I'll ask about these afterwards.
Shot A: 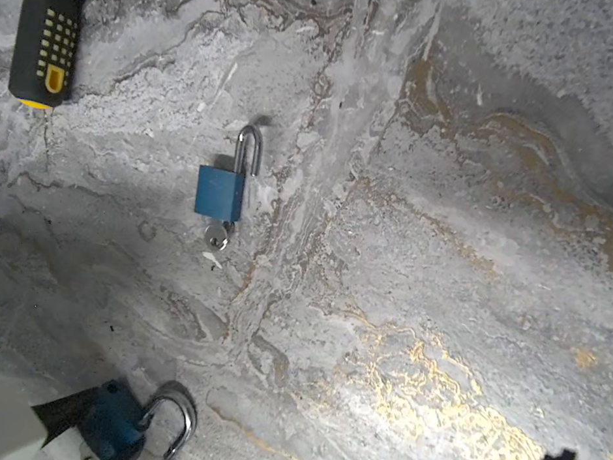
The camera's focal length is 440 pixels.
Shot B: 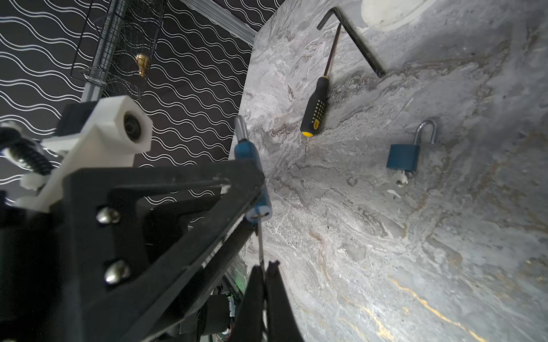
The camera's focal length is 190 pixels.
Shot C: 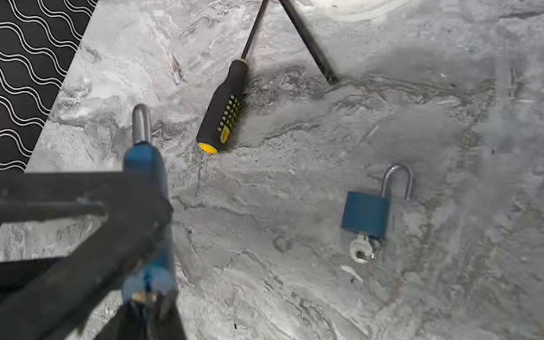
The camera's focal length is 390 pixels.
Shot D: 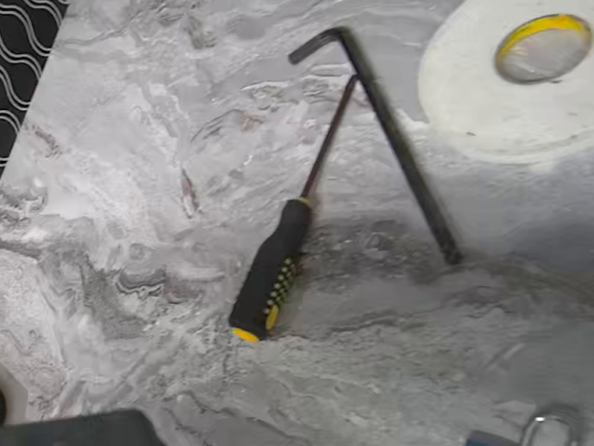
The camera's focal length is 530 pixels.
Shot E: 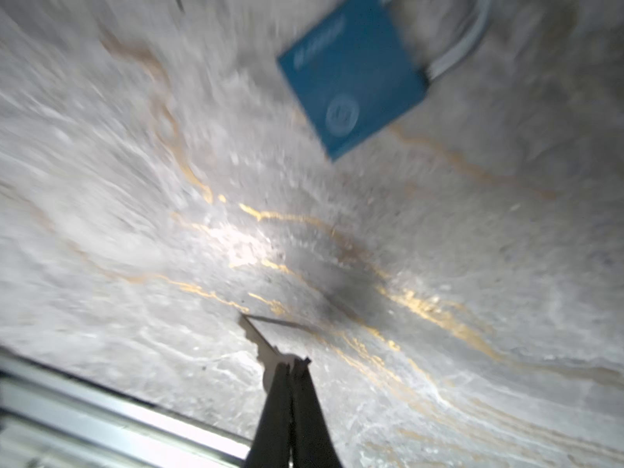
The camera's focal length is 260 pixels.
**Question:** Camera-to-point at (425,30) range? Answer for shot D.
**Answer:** 16.4 inches.

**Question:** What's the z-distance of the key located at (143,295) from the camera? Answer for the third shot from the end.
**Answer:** 3.9 inches.

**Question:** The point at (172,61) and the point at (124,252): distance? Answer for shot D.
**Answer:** 7.4 inches.

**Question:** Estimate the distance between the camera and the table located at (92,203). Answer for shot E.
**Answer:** 4.5 inches.

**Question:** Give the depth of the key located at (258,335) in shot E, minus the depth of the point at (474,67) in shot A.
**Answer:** -2.0 inches.

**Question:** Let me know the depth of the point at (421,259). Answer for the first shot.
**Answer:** 7.5 inches.

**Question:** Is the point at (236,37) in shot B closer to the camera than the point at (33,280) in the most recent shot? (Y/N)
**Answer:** N.

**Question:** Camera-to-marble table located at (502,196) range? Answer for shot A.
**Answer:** 6.8 inches.

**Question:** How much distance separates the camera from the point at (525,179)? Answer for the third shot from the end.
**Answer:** 10.7 inches.

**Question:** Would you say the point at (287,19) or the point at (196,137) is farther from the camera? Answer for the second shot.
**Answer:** The point at (196,137).

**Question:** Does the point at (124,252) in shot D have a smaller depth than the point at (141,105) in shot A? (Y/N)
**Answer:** N.

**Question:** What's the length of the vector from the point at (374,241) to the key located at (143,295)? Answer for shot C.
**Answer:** 8.5 inches.

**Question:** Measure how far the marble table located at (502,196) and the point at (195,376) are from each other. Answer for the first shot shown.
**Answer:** 7.5 inches.

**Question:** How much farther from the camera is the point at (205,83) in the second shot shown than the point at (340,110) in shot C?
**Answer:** 13.2 inches.

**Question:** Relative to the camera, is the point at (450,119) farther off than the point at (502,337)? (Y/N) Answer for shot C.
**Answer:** Y.

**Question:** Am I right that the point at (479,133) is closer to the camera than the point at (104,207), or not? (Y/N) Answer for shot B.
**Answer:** N.

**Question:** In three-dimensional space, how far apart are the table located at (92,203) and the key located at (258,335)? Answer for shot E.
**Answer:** 3.9 inches.

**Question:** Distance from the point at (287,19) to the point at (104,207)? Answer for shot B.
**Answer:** 22.8 inches.

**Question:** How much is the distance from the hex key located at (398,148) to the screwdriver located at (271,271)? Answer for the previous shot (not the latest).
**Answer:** 4.1 inches.

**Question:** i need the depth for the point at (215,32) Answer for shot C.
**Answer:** 17.6 inches.

